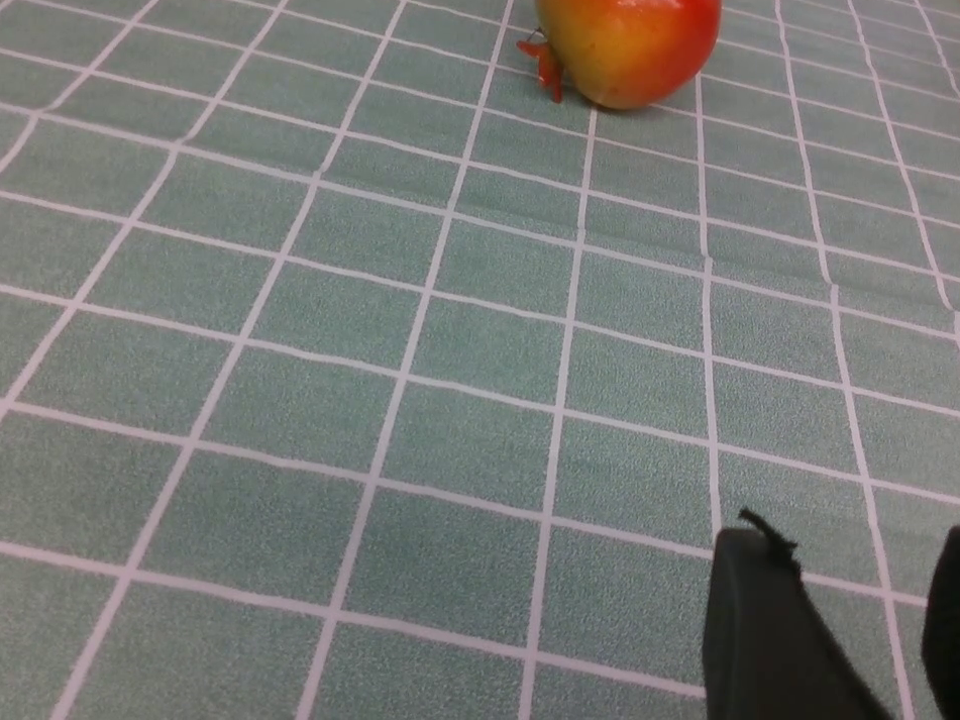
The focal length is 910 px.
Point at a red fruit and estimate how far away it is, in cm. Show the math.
Location: (629, 43)
Opposite edges: (523, 51), (712, 51)
Size in the image = 712 − 523 = 189 px
Real size ≈ 8.0 cm
Distance = focal length × real size ÷ size in the image = 910 × 8.0 ÷ 189 = 38.5 cm
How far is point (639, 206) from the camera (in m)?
0.36
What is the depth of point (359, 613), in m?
0.22
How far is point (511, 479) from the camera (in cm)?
25.4
